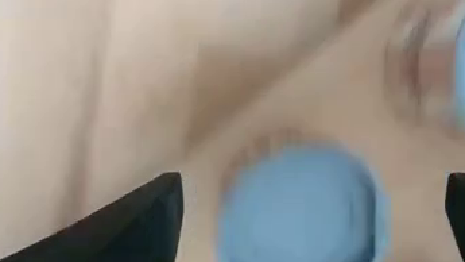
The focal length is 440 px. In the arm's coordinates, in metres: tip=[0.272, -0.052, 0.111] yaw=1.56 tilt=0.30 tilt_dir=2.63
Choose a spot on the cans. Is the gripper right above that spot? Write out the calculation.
Cans: pixel (301, 226)
Spot straight below the gripper: (287, 151)
Offset right in the image ≈ 0.005 m
Offset up in the image ≈ -0.028 m
Image right, in the arm's axes = (cos(yaw), sin(yaw)) = (cos(1.56), sin(1.56)) = (0.011, 1.000)
Image up, in the arm's axes = (-sin(yaw), cos(yaw)) = (-1.000, 0.011)
Move = offset right * image right + offset up * image up = 0.005 * (0.011, 1.000) + (-0.028) * (-1.000, 0.011) = (0.028, 0.005) m
New position = tip + move = (0.272, -0.052) + (0.028, 0.005) = (0.300, -0.047) m
Distance to move = sqrt(0.028^2 + 0.005^2) = 0.028 m
Lined up (within 0.02 m)? 0.028 >= 0.02, so no
